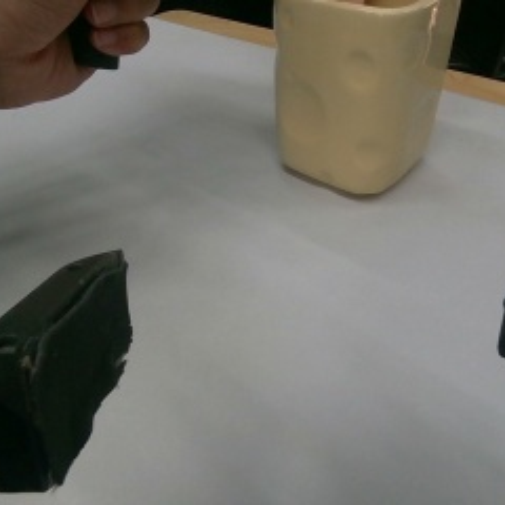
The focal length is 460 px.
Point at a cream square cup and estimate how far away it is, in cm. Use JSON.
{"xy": [362, 51], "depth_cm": 22.3}
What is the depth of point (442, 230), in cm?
26.4
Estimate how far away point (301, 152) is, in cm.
28.8
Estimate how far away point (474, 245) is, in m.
0.25
